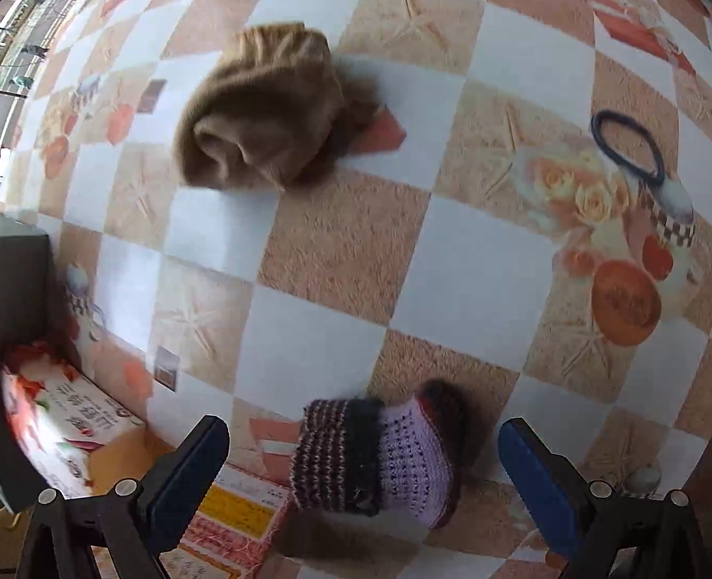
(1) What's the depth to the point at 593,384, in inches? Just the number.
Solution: 5.8
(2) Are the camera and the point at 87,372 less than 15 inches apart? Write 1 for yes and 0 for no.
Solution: 1
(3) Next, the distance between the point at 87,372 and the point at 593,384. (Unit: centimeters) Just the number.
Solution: 38.8
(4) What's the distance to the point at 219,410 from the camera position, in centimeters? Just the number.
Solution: 18.8
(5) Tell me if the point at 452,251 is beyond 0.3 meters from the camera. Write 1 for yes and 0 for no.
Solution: 0
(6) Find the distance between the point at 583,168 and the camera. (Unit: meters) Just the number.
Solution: 0.139
